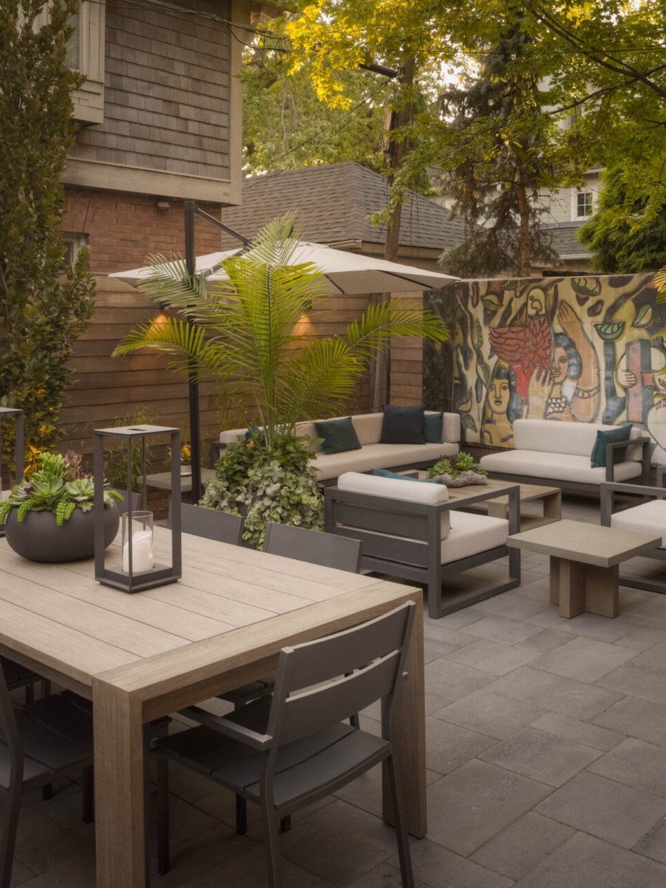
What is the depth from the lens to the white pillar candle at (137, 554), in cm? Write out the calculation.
Edges: (138, 530), (138, 574)
Actual size parallel to the image plane ≈ 14.4 cm
Size in pixels = 574 − 530 = 44 px
Focal length ≈ 890 px
Distance = focal length × actual size ÷ size in pixels = 890 × 14.4 ÷ 44 = 291.3 cm
